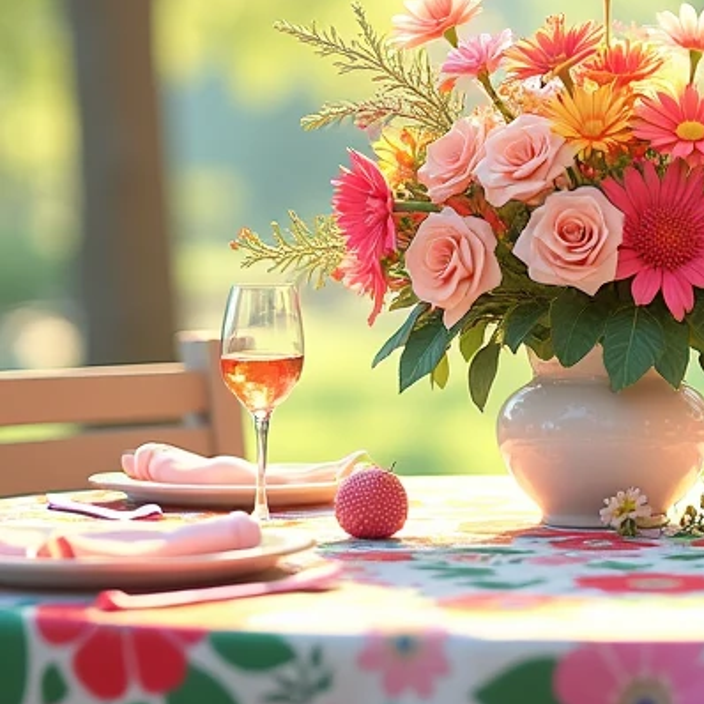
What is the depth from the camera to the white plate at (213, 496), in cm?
264.3
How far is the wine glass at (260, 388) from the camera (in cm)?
231.8
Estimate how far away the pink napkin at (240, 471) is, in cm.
268.2
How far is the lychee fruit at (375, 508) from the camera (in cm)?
237.7
